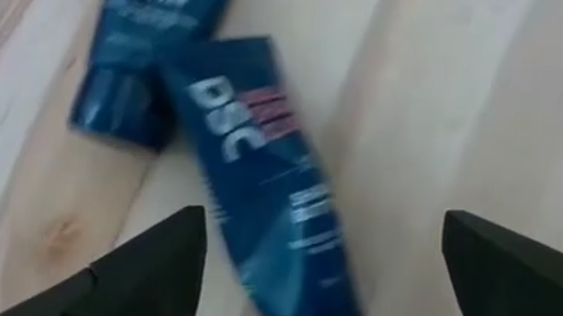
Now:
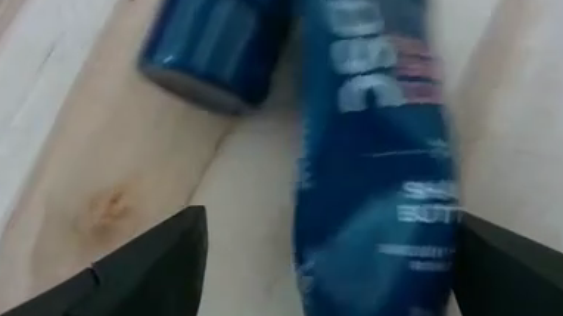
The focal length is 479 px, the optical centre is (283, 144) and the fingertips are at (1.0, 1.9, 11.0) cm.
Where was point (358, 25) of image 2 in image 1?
[218, 98]
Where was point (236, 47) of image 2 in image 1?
[140, 111]
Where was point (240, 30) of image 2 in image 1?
[141, 98]
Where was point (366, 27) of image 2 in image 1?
[223, 97]
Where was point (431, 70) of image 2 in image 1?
[284, 107]
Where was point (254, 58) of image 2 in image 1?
[155, 116]
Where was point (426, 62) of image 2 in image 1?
[279, 102]
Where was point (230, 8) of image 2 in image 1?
[132, 82]
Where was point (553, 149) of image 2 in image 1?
[407, 162]
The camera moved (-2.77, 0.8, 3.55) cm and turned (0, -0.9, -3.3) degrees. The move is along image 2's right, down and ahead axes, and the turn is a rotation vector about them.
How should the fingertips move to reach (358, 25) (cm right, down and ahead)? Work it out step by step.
In image 1: (218, 98)
Lens distortion: small
Corrected for the turn = (218, 98) rotated by (0, 0.9, 3.3) degrees = (228, 95)
Parallax in x = 228 − 358 = -130 px
Pixels from centre = 228 − 283 = -55 px
Depth = (focal length × move right − pixels from centre × move ahead) / parallax = (479 × (-2.77) − (-55) × 3.55) / (-130) = (-1326.83 − (-195.25)) / (-130) = -1131.58 / (-130) = 8.7 cm
Right of the camera = (x − centre x) × depth / focal length = (358 − 283) × 8.7 / 479 = 1.4 cm
Down from the camera = (y − centre y) × depth / focal length = (25 − 144) × 8.7 / 479 = -2.2 cm
Offset = (right, down, depth) − fingertips = (1.4, -2.2, 8.7) − (1.0, 1.9, 11.0) = (0.4, -4.1, -2.3) cm
Between the fingers? no
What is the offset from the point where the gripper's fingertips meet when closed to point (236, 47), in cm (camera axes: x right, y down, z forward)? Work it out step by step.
In image 1: (140, 111)
Lens distortion: small
Corrected for the turn = (140, 111) rotated by (0, 0.9, 3.3) degrees = (150, 103)
Parallax in x = 150 − 236 = -86 px
Pixels from centre = 150 − 283 = -133 px
Depth = (focal length × move right − pixels from centre × move ahead) / parallax = (479 × (-2.77) − (-133) × 3.55) / (-86) = (-1326.83 − (-472.15)) / (-86) = -854.68 / (-86) = 9.9 cm
Right of the camera = (x − centre x) × depth / focal length = (236 − 283) × 9.9 / 479 = -1.0 cm
Down from the camera = (y − centre y) × depth / focal length = (47 − 144) × 9.9 / 479 = -2.0 cm
Offset = (right, down, depth) − fingertips = (-1.0, -2.0, 9.9) − (1.0, 1.9, 11.0) = (-2.0, -3.9, -1.1) cm
Between the fingers? no
